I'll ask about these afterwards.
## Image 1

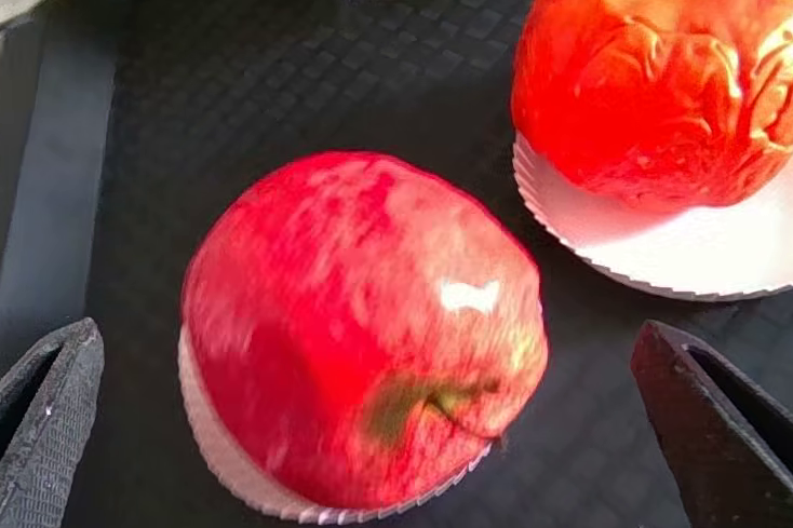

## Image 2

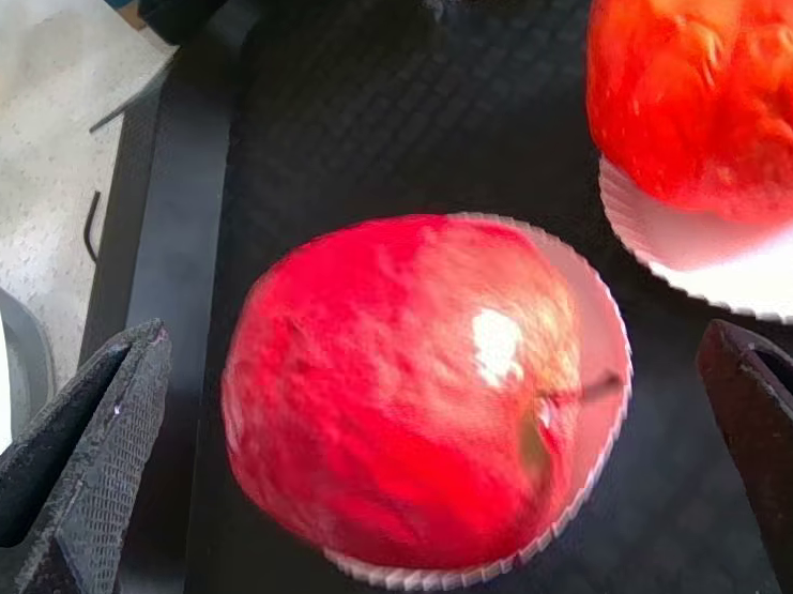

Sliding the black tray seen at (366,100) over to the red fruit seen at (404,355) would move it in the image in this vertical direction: down.
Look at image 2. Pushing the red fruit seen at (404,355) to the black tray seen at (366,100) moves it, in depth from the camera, farther
